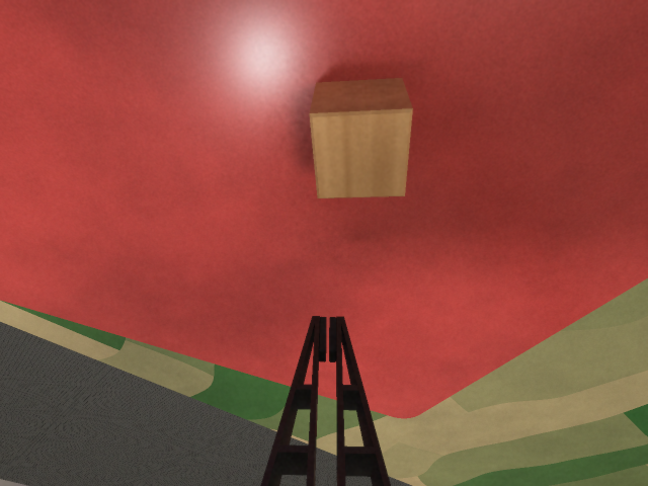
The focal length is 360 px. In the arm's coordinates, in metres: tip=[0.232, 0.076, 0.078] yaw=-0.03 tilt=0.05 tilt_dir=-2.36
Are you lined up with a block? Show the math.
Block: at (360, 138)
Going straight down, the gripper lands at: (332, 249)
Offset right in the image ~ 0.007 m
Offset up in the image ~ 0.063 m
Image right, in the arm's axes = (cos(yaw), sin(yaw)) = (cos(-0.03), sin(-0.03)) = (1.000, -0.030)
Image up, in the arm's axes = (-sin(yaw), cos(yaw)) = (0.030, 1.000)
Move = offset right * image right + offset up * image up = 0.007 * (1.000, -0.030) + 0.063 * (0.030, 1.000) = (0.009, 0.063) m
New position = tip + move = (0.232, 0.076) + (0.009, 0.063) = (0.241, 0.139) m
Distance to move = sqrt(0.009**2 + 0.063**2) = 0.064 m
Lined up (within 0.02 m)? 0.064 >= 0.02, so no
